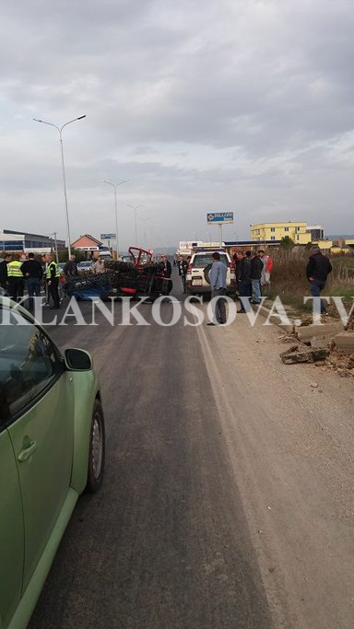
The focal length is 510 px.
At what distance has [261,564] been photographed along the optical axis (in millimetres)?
2937

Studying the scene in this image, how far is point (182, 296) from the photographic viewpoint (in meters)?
22.3

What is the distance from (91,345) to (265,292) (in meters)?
9.97

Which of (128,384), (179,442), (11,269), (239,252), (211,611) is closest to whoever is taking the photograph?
(211,611)

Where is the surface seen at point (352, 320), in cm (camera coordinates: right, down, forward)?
(367, 12, 1067)

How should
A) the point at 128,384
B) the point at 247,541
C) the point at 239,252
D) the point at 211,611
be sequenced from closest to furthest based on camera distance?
the point at 211,611, the point at 247,541, the point at 128,384, the point at 239,252

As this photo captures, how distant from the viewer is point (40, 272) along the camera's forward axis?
16.2 meters

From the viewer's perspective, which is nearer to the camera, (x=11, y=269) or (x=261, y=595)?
(x=261, y=595)

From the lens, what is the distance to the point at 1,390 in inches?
88.8

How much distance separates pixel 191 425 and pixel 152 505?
173cm

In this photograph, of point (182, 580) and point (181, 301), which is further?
point (181, 301)

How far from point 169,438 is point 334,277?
46.3ft

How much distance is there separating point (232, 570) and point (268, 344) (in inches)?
284

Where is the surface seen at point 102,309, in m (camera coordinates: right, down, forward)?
(-2.49, -0.15, 17.18)

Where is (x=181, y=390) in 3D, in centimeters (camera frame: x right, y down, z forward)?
(5, 100, 669)

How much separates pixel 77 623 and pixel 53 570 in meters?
0.48

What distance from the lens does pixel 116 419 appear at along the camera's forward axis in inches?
218

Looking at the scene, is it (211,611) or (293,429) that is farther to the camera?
(293,429)

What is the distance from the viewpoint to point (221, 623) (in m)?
2.50

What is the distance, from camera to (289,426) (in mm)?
5216

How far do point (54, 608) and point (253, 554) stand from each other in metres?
1.15

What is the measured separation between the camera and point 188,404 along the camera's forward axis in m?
6.05

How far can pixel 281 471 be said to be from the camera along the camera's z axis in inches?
163
